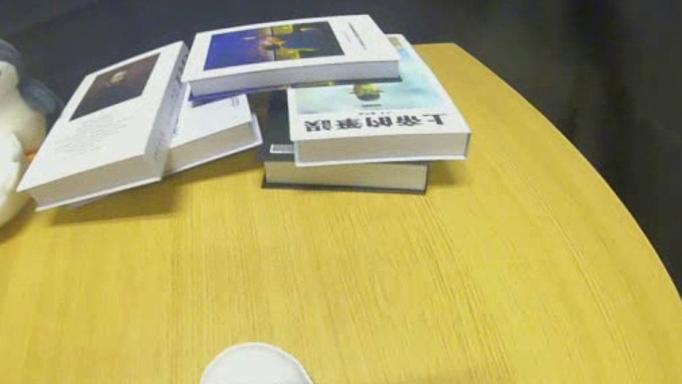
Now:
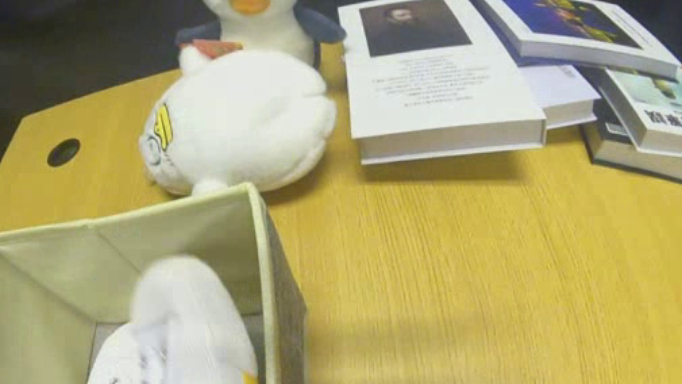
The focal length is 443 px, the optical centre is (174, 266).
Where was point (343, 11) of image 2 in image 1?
[86, 79]
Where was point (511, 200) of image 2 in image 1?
[154, 231]
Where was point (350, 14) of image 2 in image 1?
[88, 81]
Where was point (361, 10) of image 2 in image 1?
[98, 76]
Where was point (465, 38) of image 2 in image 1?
[141, 91]
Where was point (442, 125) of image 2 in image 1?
[68, 174]
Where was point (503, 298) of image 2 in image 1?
[111, 311]
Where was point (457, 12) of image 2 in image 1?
[157, 66]
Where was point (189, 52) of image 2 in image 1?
out of view
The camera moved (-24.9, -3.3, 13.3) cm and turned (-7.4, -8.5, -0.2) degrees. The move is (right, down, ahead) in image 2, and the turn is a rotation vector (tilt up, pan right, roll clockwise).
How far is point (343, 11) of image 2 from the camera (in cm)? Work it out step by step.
Same point in image 1: (86, 79)
Lens distortion: too large to triangulate
Estimated depth ~ 43.0 cm
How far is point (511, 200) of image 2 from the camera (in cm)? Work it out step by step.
Same point in image 1: (154, 231)
Lens distortion: too large to triangulate
Estimated depth ~ 29.9 cm
